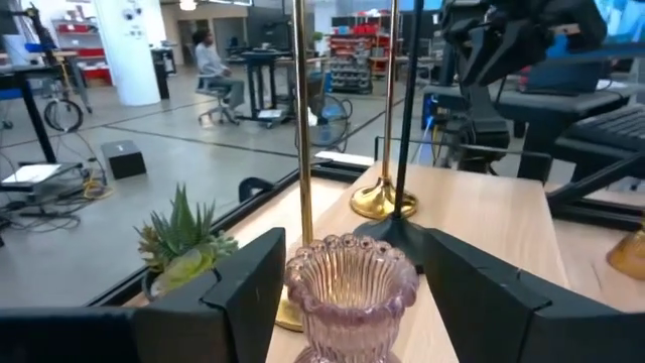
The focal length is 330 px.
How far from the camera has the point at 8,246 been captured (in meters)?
1.968

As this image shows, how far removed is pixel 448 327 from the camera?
0.291 feet

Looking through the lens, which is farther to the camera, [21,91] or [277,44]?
[277,44]

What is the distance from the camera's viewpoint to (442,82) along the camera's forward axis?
108.7 centimetres

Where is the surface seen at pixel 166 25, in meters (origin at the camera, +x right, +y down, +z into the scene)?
(-2.704, -2.711, 5.519)

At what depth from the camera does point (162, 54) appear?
17.883ft

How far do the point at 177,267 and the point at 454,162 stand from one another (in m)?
0.509

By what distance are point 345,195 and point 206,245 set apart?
6.76 inches

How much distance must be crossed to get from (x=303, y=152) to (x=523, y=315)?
133 mm

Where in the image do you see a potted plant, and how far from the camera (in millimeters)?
(181, 242), 367 millimeters

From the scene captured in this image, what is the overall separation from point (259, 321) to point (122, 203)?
2870 mm

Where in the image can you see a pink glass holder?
(350, 297)

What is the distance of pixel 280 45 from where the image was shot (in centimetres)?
409.2

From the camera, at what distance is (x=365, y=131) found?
4073mm

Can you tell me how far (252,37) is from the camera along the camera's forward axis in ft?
13.414

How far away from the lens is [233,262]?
0.257 feet

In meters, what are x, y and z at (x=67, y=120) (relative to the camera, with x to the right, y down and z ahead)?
(-2.143, -0.532, 2.679)

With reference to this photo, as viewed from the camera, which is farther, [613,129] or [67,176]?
[67,176]

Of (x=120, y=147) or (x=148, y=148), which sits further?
(x=148, y=148)
